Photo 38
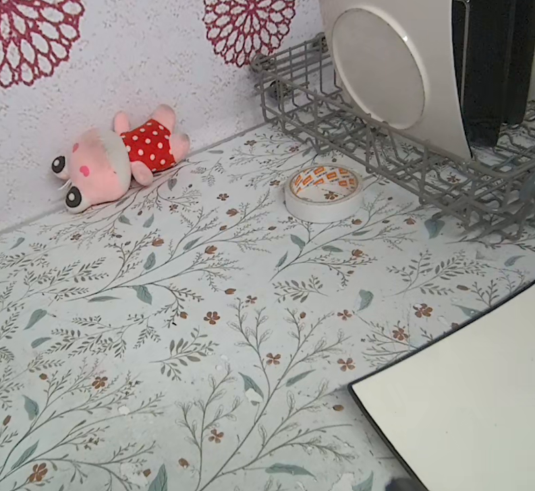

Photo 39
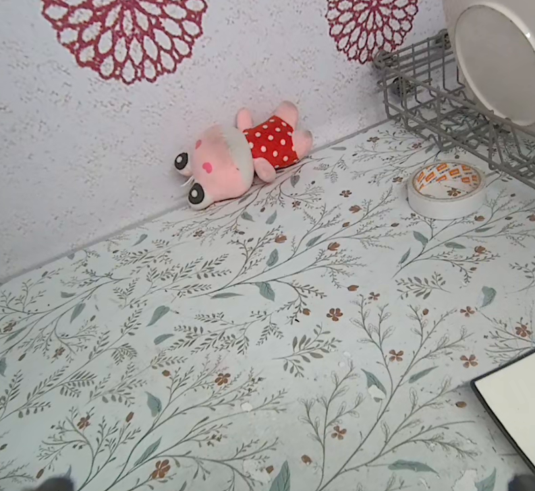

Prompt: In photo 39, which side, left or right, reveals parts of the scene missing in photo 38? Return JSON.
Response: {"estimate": "left"}

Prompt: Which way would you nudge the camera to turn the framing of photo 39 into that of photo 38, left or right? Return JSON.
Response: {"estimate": "right"}

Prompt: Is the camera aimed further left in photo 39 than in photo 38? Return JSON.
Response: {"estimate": "yes"}

